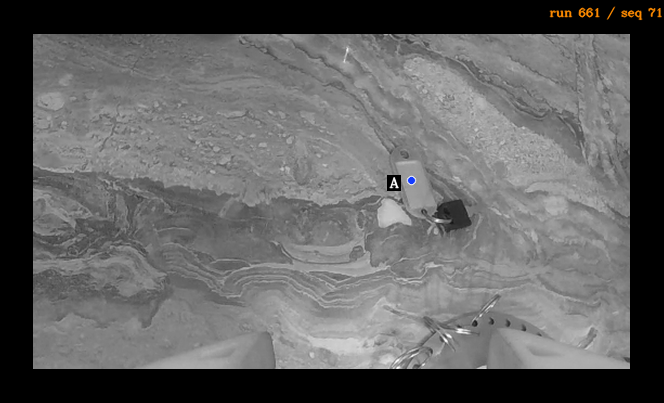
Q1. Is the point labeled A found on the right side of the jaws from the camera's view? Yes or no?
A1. Yes

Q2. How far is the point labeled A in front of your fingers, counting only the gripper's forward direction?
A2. 6.6 inches

